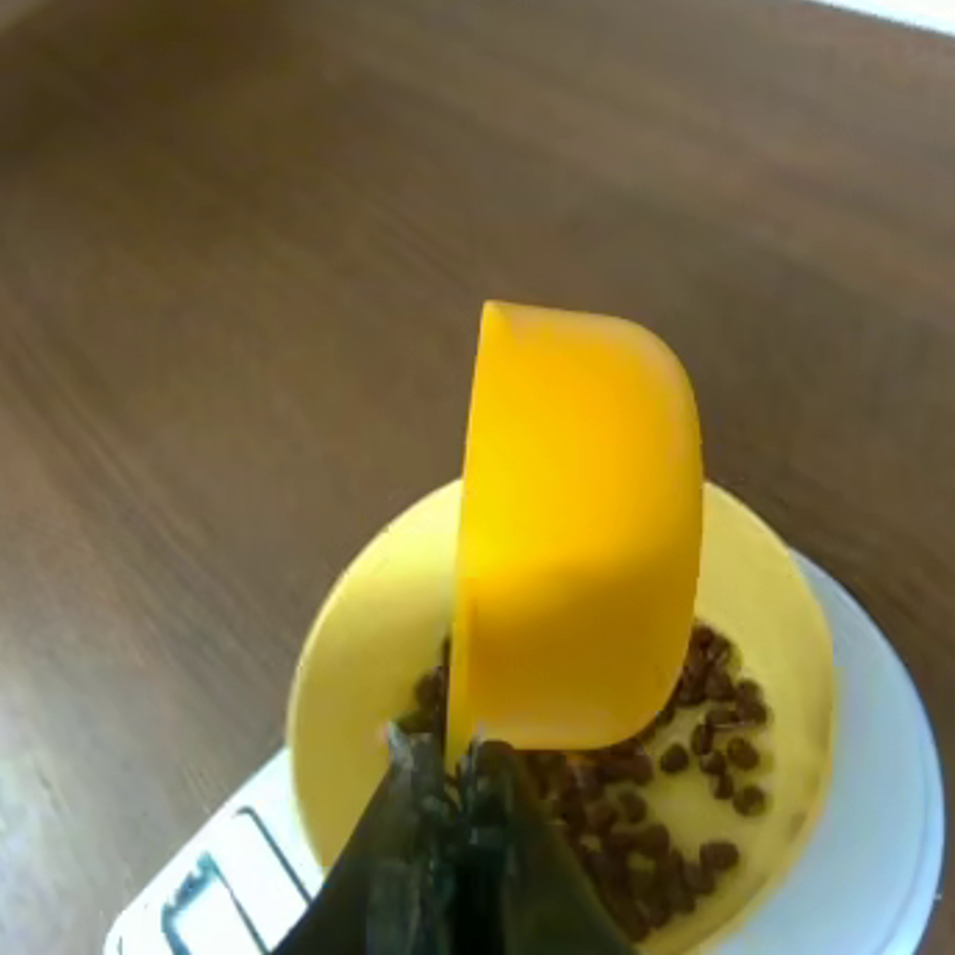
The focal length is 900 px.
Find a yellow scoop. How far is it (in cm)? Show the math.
Location: (578, 514)
Edge pixels: (458, 528), (699, 544)
Size in the image = sqrt((699 - 458)^2 + (544 - 528)^2) = 242 px
Real size ≈ 2.9 cm
Distance = focal length * real size / size in the image = 900 * 2.9 / 242 = 10.8 cm
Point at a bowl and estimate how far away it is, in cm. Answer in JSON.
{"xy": [370, 653], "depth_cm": 22.9}
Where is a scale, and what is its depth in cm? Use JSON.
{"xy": [220, 903], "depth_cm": 25.3}
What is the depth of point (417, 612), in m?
0.24
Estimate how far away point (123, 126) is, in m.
0.59
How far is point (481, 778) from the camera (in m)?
0.08
